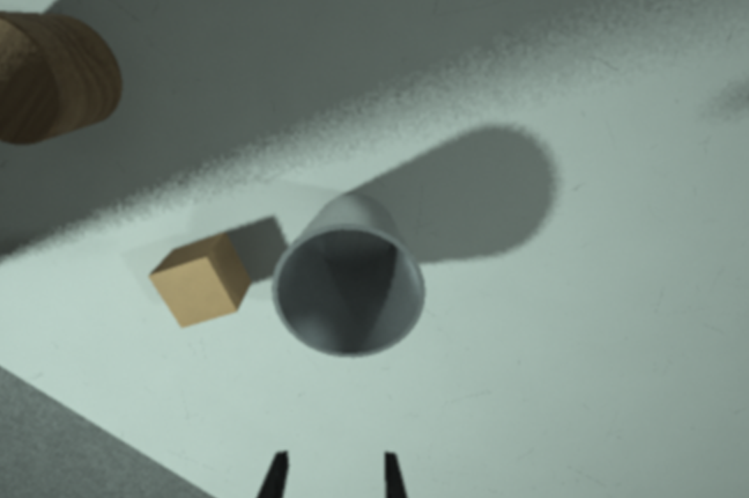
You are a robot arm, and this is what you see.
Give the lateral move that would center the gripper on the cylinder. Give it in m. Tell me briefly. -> Roughly 0.158 m to the left for the cylinder.
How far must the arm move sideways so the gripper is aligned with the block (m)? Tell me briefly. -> Should be 0.101 m to the left.
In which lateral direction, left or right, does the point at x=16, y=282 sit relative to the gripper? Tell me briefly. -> Left, that's it.
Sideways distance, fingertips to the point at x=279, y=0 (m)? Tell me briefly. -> Around 0.042 m to the left.
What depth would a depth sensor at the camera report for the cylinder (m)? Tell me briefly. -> About 0.227 m.
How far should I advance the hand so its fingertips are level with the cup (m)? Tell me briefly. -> 0.194 m.
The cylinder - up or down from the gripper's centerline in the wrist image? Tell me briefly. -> Up, in its own frame.
